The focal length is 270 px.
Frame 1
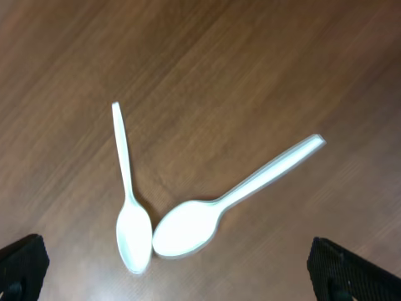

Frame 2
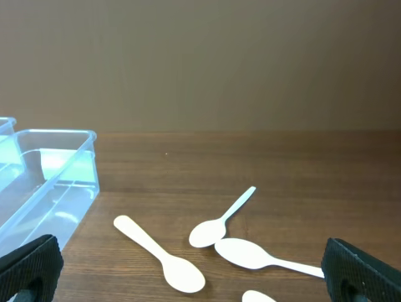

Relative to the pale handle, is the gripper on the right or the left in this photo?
Right.
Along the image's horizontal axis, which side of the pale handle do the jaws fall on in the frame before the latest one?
Left.
